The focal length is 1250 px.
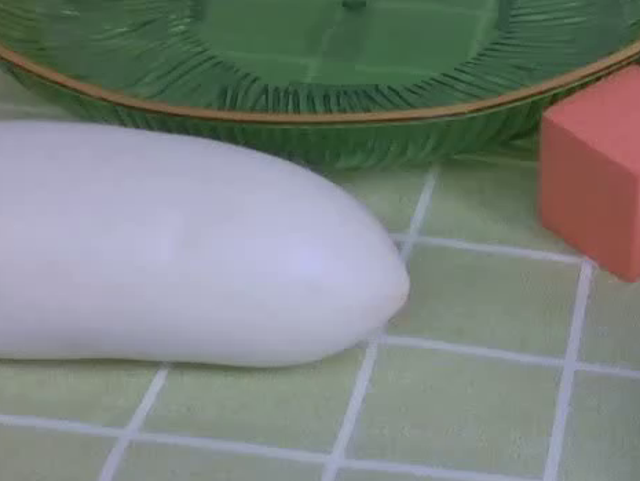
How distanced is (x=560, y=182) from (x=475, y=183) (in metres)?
0.037

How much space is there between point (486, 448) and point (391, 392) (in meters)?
0.029

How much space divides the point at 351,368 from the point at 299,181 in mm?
47

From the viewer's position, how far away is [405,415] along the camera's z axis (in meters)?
0.289

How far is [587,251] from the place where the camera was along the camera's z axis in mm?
325

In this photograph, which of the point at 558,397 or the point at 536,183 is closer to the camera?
the point at 558,397

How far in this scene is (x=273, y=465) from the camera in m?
0.281

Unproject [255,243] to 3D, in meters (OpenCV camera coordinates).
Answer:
(-0.014, 0.001, 0.278)

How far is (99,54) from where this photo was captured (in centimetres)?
41.1

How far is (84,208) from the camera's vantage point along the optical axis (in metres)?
0.283

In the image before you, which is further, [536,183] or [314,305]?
[536,183]

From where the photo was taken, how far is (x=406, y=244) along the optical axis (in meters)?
0.336

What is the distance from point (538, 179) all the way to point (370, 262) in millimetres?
86

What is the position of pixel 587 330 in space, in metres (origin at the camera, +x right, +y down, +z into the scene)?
(0.066, 0.022, 0.304)

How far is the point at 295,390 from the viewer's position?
0.978 feet

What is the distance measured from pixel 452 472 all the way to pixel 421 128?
94 millimetres

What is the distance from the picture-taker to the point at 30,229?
0.928ft

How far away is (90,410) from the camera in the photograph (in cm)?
30.0

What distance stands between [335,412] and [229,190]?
0.057 m

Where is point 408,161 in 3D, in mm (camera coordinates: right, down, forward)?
(24, -22, 349)
